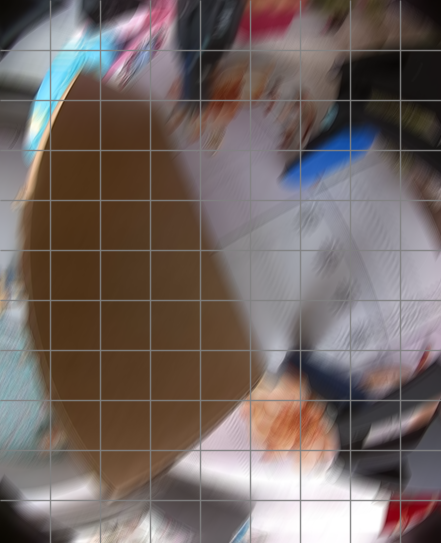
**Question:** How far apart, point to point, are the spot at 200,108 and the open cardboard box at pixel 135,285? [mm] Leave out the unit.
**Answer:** 161

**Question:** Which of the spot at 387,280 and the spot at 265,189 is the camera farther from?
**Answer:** spot at 265,189

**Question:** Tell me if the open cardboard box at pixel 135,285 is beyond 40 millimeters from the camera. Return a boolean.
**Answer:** True

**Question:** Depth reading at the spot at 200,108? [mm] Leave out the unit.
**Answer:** 139

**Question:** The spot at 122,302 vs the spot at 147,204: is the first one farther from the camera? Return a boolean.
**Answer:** False

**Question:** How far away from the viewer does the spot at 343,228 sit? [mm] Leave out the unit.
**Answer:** 99

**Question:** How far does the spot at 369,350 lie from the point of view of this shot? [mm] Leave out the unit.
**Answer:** 90

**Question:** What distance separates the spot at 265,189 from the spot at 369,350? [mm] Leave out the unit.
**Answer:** 113

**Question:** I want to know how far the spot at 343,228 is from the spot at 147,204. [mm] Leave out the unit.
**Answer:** 104

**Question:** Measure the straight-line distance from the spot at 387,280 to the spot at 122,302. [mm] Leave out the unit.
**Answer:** 122

